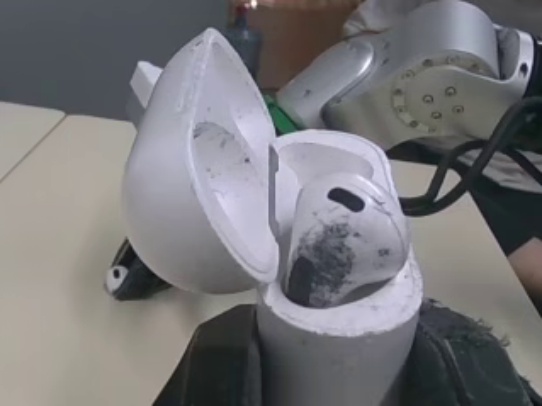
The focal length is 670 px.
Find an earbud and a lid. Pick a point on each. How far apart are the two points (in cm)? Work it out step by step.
Earbud: at (349, 235), depth ≈ 7.7 cm
Lid: at (197, 184), depth ≈ 7.3 cm
Offset across the image ≈ 1.8 cm
Depth offset = 7.7 - 7.3 = 0.4 cm
Total distance = √(offset across the image² + depth offset²) = √(1.8² + 0.4²) = 1.8 cm
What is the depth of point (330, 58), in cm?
36.2
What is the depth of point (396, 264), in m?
0.08
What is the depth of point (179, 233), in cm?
7.6
